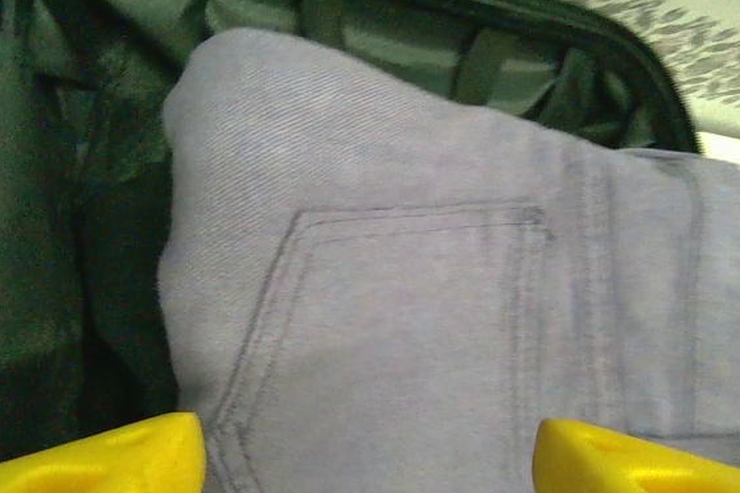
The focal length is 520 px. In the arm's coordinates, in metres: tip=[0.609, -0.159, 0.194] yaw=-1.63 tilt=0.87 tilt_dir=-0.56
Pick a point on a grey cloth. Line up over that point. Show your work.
Grey cloth: at (407, 275)
Spot straight below the gripper: (244, 424)
Gap right in the picture ≈ 0.058 m
Gap up in the picture ≈ 0.054 m
Picture right, in the arm's axes = (cos(yaw), sin(yaw)) = (cos(-1.63), sin(-1.63)) = (-0.059, -0.998)
Picture up, in the arm's axes = (-sin(yaw), cos(yaw)) = (0.998, -0.059)
Move = gap right * picture right + gap up * picture up = 0.058 * (-0.059, -0.998) + 0.054 * (0.998, -0.059) = (0.050, -0.061) m
New position = tip + move = (0.609, -0.159) + (0.050, -0.061) = (0.659, -0.220) m
Length of the move = sqrt(0.050^2 + (-0.061)^2) = 0.079 m
Lined up to begin with (within 0.02 m)? 0.079 >= 0.02, so no
